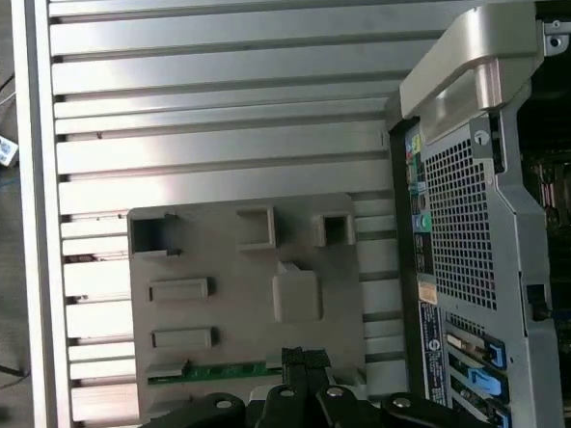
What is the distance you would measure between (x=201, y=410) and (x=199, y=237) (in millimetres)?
267

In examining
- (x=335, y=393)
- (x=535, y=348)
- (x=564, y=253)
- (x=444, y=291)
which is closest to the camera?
(x=335, y=393)

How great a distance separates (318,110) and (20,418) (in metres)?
1.345

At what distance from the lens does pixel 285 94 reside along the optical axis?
1.248 feet

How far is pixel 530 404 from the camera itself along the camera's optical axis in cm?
20.6

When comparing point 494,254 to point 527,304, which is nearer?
point 527,304

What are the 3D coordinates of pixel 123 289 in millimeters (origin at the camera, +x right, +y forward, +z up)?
(-156, 364, -73)

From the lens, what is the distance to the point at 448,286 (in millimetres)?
298

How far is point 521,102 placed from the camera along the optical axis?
230 mm

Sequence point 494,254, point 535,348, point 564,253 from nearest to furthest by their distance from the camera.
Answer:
point 535,348
point 494,254
point 564,253

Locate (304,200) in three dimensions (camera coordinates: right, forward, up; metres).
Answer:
(0.018, 0.369, 0.013)

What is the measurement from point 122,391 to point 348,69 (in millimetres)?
384

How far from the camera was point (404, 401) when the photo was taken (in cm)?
11.1

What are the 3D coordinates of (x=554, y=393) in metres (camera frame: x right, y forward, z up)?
(0.145, 0.204, -0.097)

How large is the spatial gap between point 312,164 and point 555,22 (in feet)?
0.699

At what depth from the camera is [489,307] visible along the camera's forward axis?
0.794ft

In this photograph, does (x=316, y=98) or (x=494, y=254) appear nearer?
(x=494, y=254)

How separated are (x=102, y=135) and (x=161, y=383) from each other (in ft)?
0.794

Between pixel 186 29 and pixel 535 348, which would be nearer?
pixel 535 348

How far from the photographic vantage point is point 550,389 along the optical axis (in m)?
0.204

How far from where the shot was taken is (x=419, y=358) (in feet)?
1.176

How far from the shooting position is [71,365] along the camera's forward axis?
0.358 m

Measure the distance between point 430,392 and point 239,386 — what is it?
17.9cm
